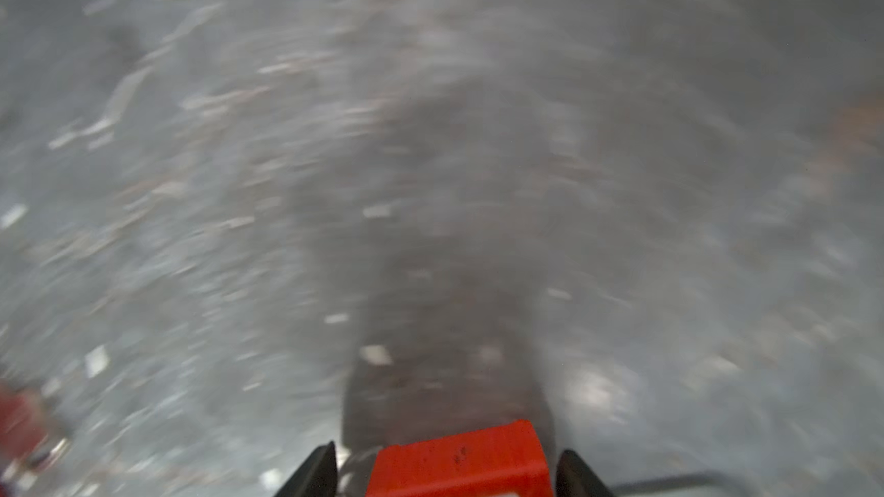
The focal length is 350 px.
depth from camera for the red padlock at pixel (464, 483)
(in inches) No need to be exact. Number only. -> 3
